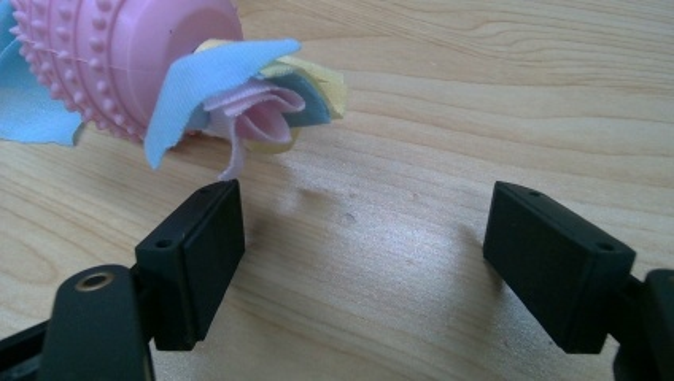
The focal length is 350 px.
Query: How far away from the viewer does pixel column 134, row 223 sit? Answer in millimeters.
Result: about 106 millimeters
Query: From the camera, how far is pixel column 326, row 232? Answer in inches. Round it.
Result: about 4 inches
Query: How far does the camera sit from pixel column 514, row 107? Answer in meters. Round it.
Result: about 0.13 meters
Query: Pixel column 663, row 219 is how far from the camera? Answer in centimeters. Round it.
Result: about 11 centimeters
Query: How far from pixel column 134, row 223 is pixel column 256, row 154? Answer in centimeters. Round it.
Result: about 4 centimeters
